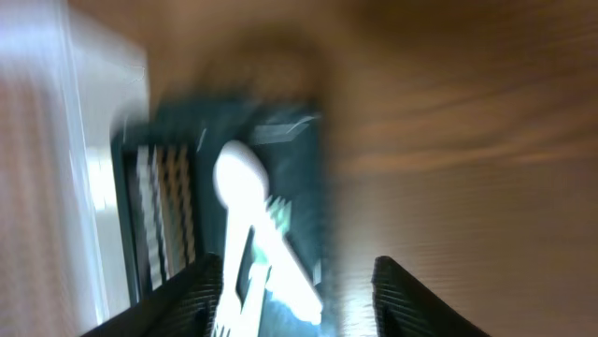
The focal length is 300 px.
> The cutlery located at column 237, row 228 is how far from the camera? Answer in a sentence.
The distance between the camera and the cutlery located at column 237, row 228 comes out to 25.8 cm.
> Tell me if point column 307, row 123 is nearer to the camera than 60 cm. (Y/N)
Y
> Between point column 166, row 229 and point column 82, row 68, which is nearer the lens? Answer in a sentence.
Of point column 82, row 68 and point column 166, row 229, the camera is closer to point column 166, row 229.
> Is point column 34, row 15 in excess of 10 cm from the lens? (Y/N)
Y
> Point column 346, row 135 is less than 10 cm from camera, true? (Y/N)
N
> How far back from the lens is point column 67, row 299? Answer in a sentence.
The camera sees point column 67, row 299 at a depth of 31.3 cm.
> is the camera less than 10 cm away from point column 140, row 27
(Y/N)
N
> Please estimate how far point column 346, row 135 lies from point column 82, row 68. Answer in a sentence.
Point column 346, row 135 and point column 82, row 68 are 25.4 cm apart.
